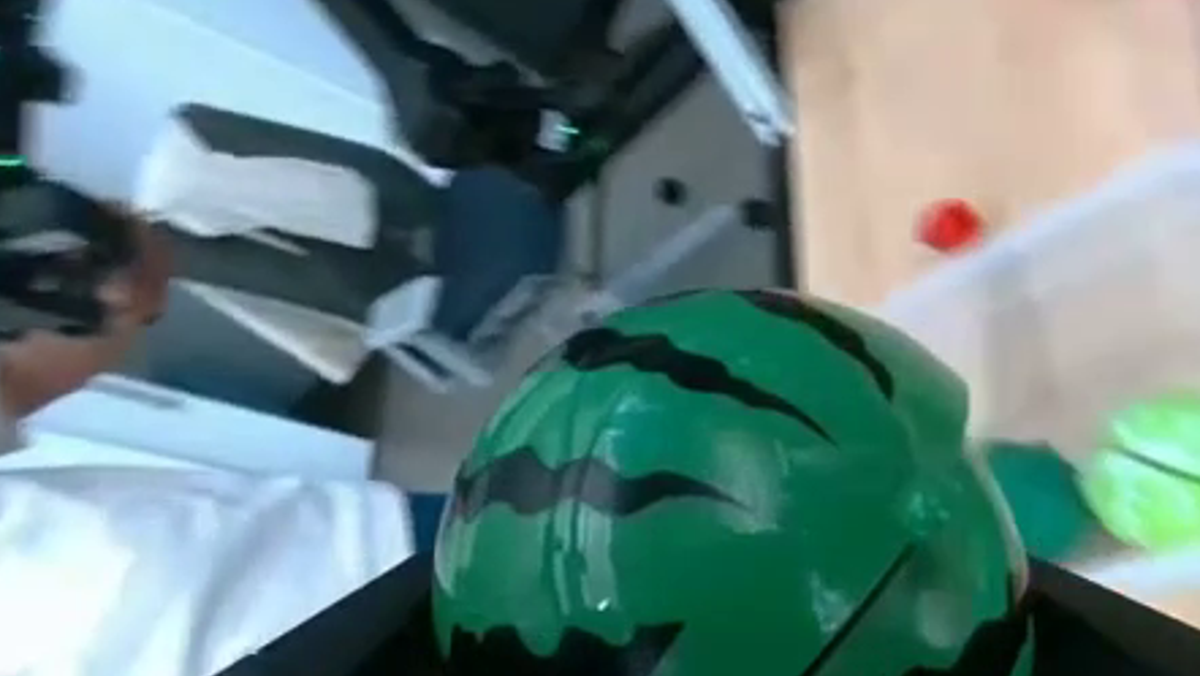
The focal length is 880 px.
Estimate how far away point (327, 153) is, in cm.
188.0
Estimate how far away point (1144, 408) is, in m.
0.282
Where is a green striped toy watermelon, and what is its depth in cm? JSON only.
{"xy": [737, 644], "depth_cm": 6.5}
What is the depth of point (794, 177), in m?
0.529
